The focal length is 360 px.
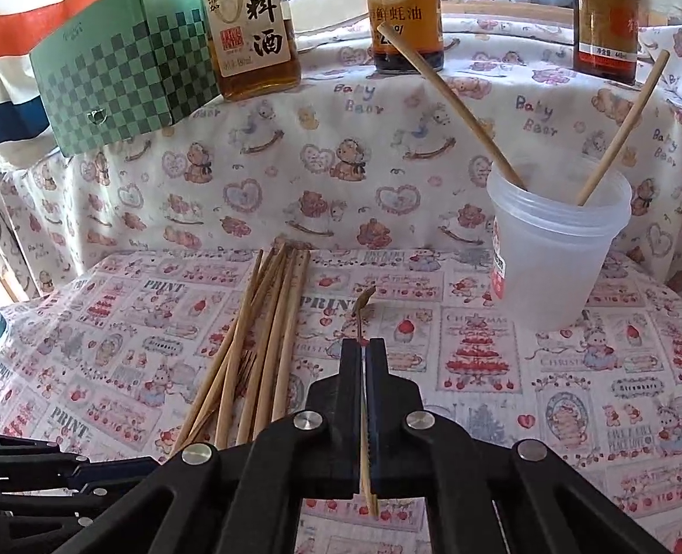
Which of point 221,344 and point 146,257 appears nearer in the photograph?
point 221,344

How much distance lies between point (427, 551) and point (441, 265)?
8.56 inches

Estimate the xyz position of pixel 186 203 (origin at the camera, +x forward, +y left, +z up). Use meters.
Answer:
(0.308, 0.145, 0.067)

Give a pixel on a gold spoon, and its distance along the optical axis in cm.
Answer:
[364, 300], 26.9 cm

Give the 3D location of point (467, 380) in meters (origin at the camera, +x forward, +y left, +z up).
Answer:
(0.203, -0.076, -0.064)

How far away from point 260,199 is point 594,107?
0.28 m

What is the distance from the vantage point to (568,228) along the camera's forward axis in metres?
0.16

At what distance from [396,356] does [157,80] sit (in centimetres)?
26.8

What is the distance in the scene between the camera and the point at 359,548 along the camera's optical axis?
13.7 cm

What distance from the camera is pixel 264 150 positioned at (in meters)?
0.27

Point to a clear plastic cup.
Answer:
[553,260]

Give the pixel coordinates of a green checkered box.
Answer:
(121, 66)

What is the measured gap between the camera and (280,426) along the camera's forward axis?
0.261ft

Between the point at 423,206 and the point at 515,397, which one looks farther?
the point at 423,206

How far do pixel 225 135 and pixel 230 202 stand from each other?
0.199ft

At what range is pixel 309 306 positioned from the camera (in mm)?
275

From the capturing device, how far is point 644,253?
0.25 m

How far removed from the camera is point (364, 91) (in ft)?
0.75

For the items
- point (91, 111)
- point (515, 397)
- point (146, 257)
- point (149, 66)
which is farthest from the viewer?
point (146, 257)

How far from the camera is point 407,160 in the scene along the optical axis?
0.831ft
